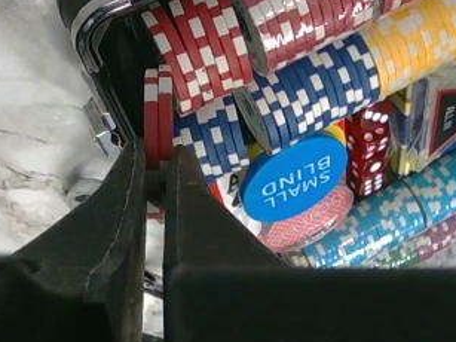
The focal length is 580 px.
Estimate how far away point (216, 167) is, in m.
0.202
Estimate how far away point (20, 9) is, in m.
0.185
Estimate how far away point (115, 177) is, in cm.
11.6
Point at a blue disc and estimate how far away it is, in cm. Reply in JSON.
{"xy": [287, 182], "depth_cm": 24.3}
